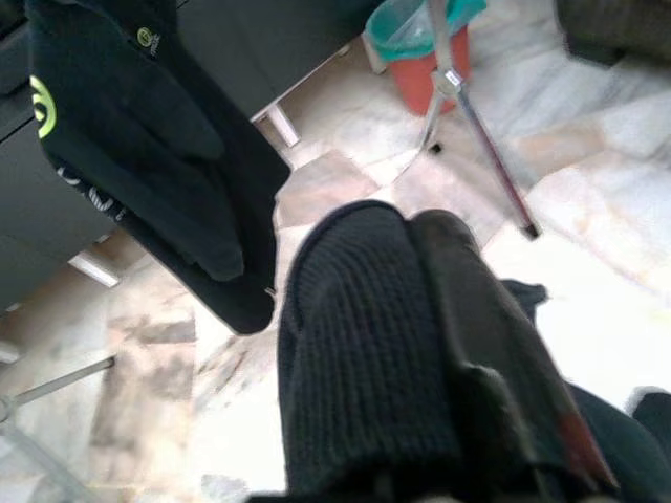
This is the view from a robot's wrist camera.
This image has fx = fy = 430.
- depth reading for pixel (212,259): 0.549 m.
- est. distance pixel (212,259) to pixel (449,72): 0.549 m.
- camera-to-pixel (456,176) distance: 1.050 m.
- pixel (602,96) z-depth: 1.015 m.
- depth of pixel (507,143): 1.048 m.
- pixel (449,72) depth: 0.777 m.
